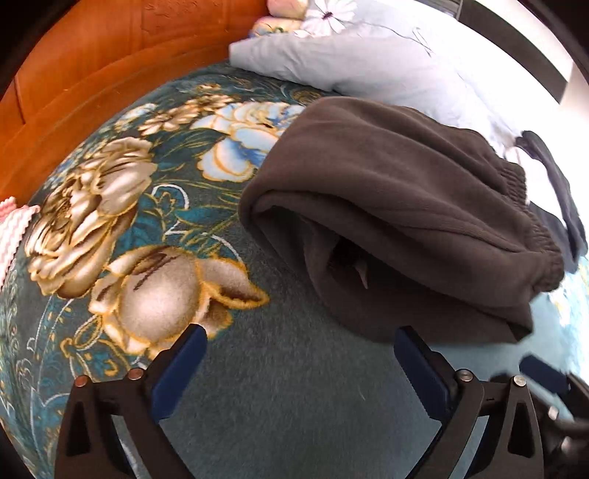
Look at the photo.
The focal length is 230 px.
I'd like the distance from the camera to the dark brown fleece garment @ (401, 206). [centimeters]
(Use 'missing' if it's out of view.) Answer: 7.5
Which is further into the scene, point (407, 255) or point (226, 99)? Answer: point (226, 99)
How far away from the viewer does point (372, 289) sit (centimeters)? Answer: 13.6
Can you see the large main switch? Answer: No
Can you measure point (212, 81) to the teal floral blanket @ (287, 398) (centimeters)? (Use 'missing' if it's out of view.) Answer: 53.4
